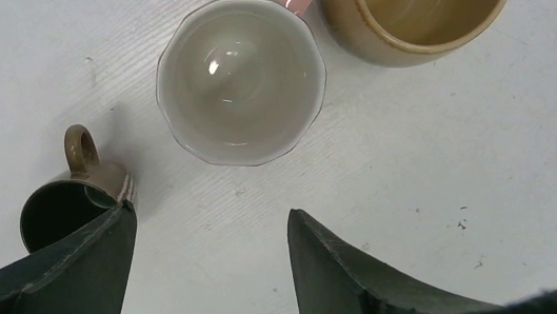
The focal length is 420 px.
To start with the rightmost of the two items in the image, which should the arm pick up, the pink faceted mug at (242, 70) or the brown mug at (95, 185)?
the pink faceted mug
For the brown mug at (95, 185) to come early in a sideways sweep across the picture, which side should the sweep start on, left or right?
left
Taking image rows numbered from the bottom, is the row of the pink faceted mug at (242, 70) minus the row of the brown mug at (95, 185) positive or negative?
positive
